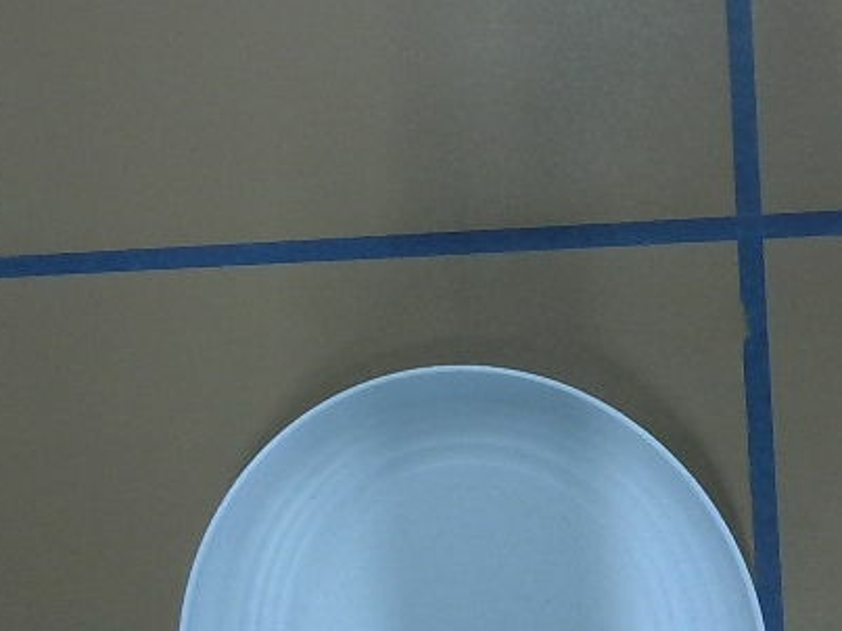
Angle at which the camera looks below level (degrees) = 76
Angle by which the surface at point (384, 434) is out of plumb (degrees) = 55
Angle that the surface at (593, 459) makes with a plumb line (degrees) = 62
